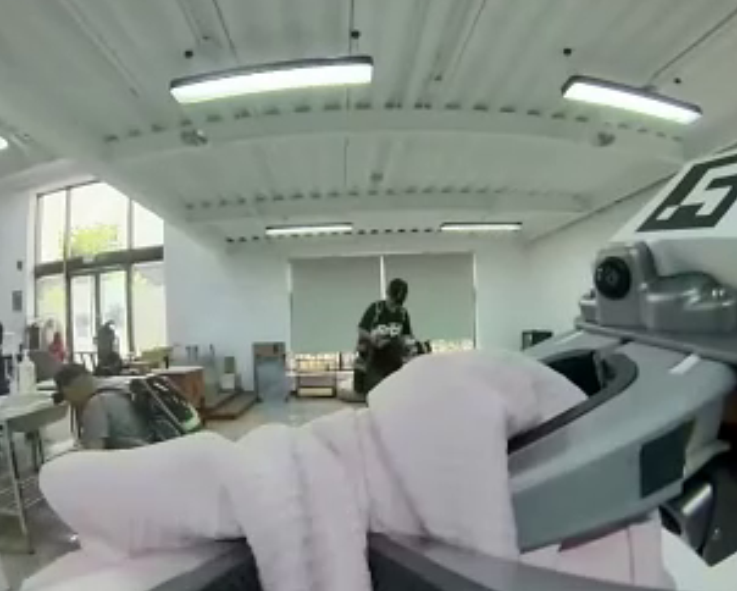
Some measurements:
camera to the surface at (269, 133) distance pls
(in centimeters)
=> 280.9 centimeters
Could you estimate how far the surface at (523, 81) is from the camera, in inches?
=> 101.9 inches
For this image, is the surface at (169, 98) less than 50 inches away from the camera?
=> No
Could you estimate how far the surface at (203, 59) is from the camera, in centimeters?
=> 208.4 centimeters
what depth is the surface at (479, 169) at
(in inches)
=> 164.4 inches
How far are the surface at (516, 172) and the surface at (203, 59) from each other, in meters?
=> 3.452 meters
